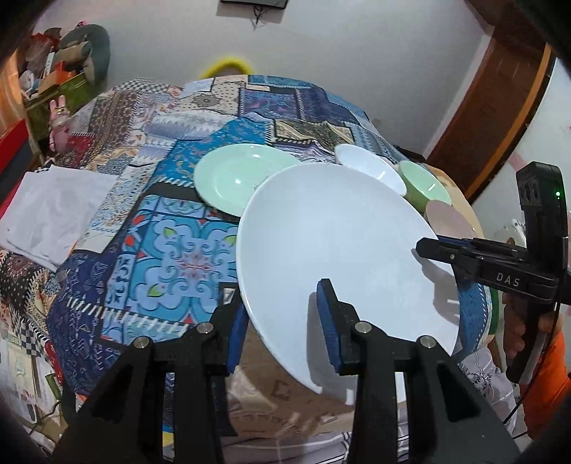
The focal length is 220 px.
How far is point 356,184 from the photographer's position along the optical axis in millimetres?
184

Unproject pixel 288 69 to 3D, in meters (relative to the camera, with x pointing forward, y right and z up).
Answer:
(1.189, 0.014, 1.086)

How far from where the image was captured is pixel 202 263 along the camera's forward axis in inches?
8.54

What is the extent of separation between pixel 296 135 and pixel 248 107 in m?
0.27

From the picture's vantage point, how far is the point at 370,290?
147 mm

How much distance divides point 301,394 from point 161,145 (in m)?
0.55

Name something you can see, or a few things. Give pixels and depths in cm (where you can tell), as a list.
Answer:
- large white plate (339, 243): 15.8 cm
- patchwork blue tablecloth (178, 250): 21.7 cm
- green plate (232, 175): 31.7 cm
- folded white cloth (54, 214)
- orange sleeve (546, 388)

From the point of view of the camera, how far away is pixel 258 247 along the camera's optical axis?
0.398 feet

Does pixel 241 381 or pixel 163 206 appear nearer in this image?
pixel 241 381

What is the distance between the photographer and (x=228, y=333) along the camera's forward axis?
7.7cm

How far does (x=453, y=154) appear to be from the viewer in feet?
5.21

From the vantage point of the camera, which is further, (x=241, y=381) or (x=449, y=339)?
(x=241, y=381)

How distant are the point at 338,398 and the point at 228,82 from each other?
0.85 m

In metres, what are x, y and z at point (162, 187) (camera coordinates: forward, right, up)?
(0.265, -0.170, 0.060)

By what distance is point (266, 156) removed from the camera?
35.9cm

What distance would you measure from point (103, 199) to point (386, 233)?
53.0cm

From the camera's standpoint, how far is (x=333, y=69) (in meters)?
1.22

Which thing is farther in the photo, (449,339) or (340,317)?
(449,339)
